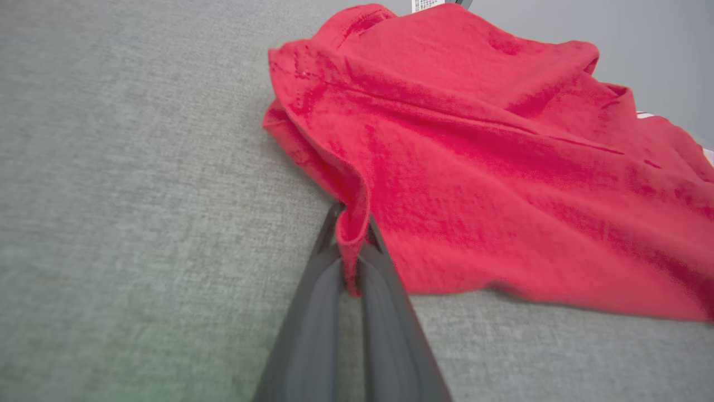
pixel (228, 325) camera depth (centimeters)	7
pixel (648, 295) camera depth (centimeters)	11
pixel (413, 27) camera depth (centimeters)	19
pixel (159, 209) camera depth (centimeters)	9
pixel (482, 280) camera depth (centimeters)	10
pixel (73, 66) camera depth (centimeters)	11
